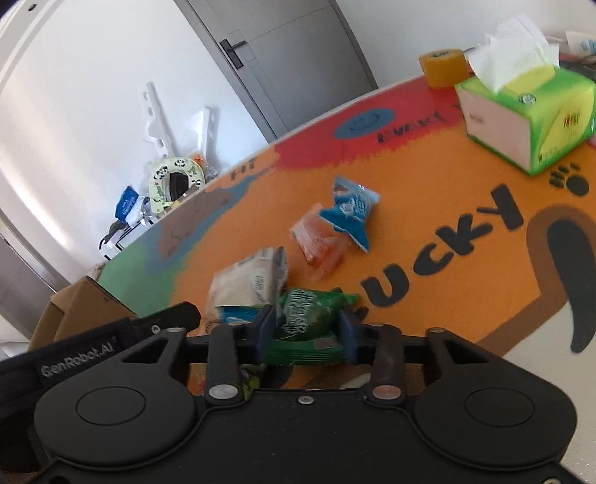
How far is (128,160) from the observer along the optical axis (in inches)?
62.82

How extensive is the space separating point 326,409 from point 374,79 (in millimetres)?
1921

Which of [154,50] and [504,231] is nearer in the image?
[504,231]

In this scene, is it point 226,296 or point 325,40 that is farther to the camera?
point 325,40

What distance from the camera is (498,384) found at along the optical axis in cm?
5.1

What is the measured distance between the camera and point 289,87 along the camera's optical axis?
153.9 centimetres

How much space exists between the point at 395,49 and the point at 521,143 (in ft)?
4.234

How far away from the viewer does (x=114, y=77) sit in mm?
1223

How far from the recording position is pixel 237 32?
1.260 m

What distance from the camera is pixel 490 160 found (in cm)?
19.3

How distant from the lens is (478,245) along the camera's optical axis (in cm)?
15.2

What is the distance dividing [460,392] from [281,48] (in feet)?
5.969

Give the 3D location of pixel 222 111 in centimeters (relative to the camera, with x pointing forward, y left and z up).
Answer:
(155.5, 52.7, 85.3)

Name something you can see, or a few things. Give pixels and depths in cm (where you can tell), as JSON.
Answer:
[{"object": "yellow tape roll", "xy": [443, 67], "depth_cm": 30.6}, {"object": "green snack packet", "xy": [309, 316], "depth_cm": 12.9}, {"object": "green tissue box", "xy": [529, 111]}, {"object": "wafers", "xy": [246, 283], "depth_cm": 19.4}]

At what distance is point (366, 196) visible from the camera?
0.682ft

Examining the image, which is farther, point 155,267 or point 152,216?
point 152,216

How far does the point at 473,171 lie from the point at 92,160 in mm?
2220

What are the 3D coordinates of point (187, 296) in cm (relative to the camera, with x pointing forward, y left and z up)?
(27.0, 12.3, -5.1)
